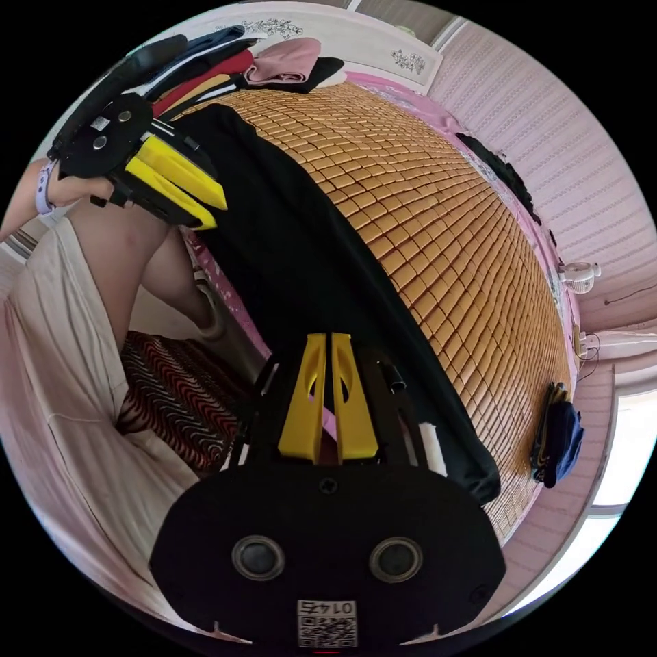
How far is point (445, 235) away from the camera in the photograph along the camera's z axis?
358 mm

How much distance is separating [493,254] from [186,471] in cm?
83.3

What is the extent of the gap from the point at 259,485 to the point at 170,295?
0.658 m

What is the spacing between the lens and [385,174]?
0.340 m

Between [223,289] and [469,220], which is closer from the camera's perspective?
[223,289]

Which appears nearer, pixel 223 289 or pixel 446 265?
pixel 223 289

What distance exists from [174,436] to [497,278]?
0.799 m

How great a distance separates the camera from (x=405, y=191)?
0.347 meters

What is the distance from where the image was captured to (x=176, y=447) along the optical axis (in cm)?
20.5

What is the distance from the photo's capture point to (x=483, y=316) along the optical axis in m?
0.349

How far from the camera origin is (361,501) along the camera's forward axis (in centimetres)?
4.0

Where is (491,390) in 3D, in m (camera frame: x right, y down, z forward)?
(0.358, 0.121, 0.324)

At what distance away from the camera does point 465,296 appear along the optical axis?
1.118 feet

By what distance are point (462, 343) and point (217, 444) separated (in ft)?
1.666

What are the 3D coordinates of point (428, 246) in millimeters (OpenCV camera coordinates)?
(197, -180, 333)

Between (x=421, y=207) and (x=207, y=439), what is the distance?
64.9 cm

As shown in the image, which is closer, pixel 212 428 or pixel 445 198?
pixel 212 428

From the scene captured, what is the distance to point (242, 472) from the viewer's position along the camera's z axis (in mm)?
46

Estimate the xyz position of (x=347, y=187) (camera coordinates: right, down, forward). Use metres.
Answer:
(0.033, -0.286, 0.305)

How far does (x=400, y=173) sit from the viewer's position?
1.175ft

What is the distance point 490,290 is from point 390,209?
319mm
